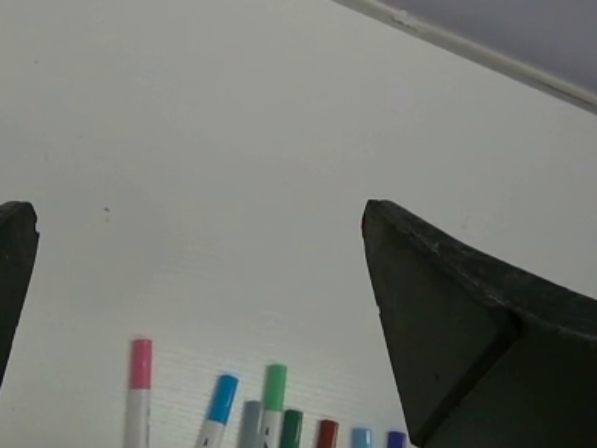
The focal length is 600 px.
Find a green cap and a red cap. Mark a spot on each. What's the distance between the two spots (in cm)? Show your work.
Green cap: pixel (273, 392), depth ≈ 40.4 cm
Red cap: pixel (141, 359), depth ≈ 37.8 cm
Offset across the image ≈ 9.1 cm
Depth offset = 40.4 - 37.8 = 2.6 cm
Total distance = sqrt(offset across the image^2 + depth offset^2) = sqrt(9.1^2 + 2.6^2) = 9.5 cm
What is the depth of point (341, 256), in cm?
47.1
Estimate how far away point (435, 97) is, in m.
0.584
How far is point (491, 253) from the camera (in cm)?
53.5
